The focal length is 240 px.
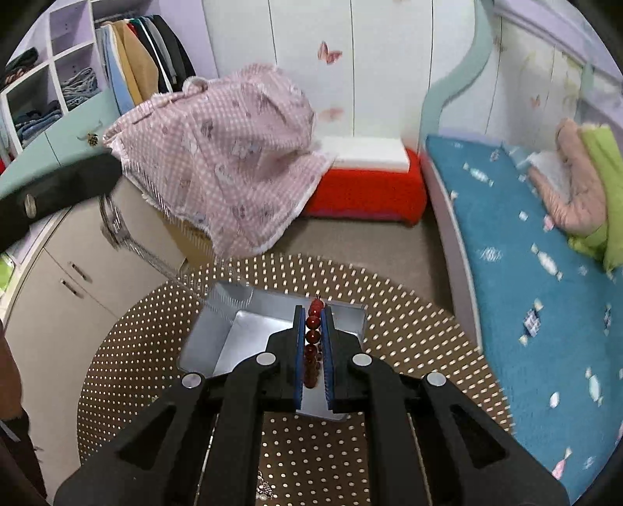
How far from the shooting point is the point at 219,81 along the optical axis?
822 millimetres

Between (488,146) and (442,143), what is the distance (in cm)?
33.2

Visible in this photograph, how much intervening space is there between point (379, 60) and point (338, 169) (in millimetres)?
631

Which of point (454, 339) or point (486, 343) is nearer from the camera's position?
point (454, 339)

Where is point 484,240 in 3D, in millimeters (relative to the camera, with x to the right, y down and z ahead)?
(558, -42, 630)

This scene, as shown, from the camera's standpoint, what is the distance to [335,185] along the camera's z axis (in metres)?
1.110

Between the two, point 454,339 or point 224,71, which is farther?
point 224,71

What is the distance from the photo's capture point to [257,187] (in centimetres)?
89.4

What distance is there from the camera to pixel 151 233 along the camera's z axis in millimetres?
922

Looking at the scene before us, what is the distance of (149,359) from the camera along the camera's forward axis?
23.0 centimetres

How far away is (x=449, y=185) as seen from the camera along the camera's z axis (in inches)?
32.74

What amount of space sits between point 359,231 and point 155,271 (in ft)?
3.501

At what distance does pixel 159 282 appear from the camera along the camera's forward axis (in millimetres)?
1004

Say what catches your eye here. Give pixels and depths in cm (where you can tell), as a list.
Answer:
- red stool [366,191]: 110.6 cm
- blue-covered bed [526,253]
- blurred silvery chain [113,226]
- silver tin box [238,335]: 24.3 cm

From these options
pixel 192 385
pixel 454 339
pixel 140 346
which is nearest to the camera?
pixel 192 385

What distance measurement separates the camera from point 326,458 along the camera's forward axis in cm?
15.8

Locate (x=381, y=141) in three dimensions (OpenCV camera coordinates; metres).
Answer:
(0.378, -0.605, 1.161)

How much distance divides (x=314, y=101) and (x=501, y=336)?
131.4 centimetres
